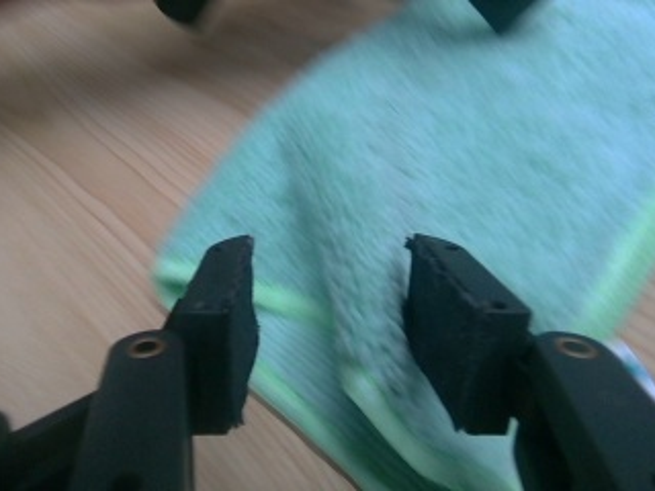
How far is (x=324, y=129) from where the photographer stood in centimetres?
15.5

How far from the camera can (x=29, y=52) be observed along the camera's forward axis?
0.220m

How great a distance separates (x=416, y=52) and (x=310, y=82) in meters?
0.045

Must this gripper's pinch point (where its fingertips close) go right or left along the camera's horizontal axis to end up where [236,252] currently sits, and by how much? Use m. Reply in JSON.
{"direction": "left", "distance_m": 0.019}

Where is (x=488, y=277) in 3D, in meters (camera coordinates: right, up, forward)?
(0.029, -0.006, 0.083)

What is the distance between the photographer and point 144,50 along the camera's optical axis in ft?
0.697

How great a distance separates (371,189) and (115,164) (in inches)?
4.12

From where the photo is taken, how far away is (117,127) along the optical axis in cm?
18.2

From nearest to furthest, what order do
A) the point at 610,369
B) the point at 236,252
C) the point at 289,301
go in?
1. the point at 610,369
2. the point at 236,252
3. the point at 289,301

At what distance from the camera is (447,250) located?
9.4 centimetres

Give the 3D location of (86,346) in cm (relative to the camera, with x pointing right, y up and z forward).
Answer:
(-7.2, -3.1, 12.8)

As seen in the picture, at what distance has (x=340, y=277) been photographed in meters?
0.110

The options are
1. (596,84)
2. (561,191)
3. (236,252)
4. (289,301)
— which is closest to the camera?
(236,252)

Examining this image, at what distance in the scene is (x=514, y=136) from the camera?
5.96 inches

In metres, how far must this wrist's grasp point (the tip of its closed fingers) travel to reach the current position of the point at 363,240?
0.013

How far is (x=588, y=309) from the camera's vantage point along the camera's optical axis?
12.2 cm

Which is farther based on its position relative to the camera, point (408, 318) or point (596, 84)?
point (596, 84)

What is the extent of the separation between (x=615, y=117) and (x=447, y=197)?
0.075 metres

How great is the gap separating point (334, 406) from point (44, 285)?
10.6 centimetres

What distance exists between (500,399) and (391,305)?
0.111 feet

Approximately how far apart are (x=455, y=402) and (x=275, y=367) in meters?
0.045

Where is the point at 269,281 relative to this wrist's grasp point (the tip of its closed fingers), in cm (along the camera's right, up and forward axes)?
(-1.7, -0.4, 1.0)

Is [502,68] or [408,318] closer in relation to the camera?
[408,318]

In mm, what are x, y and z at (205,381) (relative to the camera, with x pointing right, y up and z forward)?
(-20, -22, 72)

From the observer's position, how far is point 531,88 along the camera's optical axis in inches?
6.59

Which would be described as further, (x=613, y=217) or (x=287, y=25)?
(x=287, y=25)

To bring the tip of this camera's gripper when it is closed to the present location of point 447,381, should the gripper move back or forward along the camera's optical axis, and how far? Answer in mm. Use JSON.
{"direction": "back", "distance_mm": 31}
